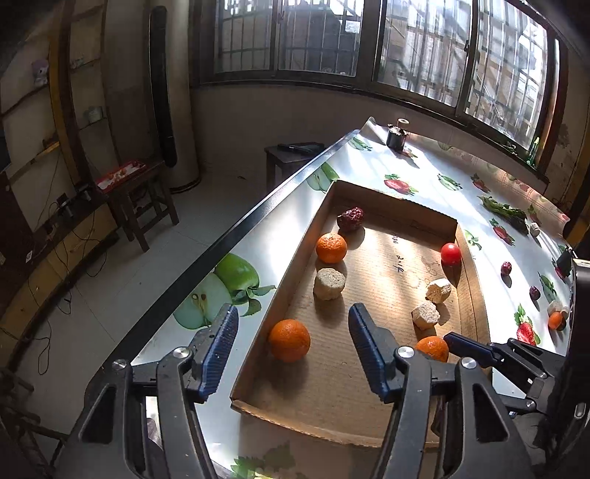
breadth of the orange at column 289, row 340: 31 millimetres.
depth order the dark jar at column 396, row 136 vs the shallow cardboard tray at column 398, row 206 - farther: The dark jar.
